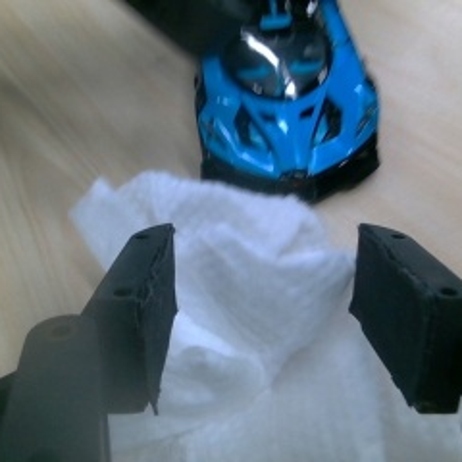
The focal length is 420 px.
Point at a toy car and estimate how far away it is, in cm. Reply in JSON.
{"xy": [287, 102], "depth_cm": 15.2}
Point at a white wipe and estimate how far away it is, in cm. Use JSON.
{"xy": [278, 393], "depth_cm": 9.7}
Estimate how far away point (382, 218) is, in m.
0.15
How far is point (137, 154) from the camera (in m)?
0.18
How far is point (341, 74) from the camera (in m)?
0.16
